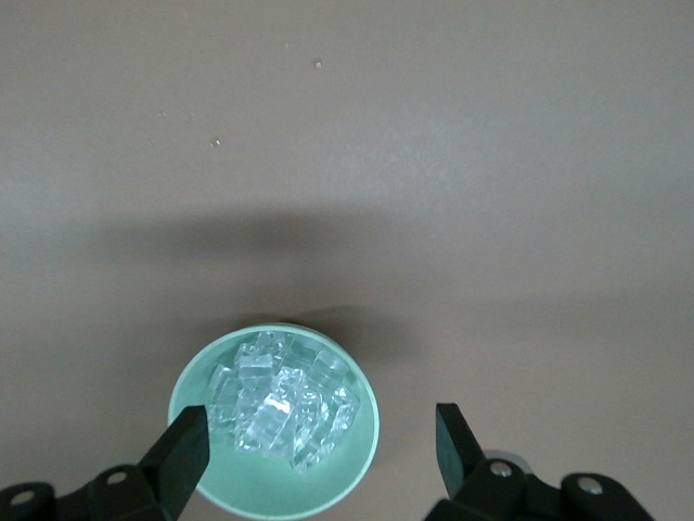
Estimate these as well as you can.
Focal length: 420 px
* **bowl position in the image:** (271, 494)
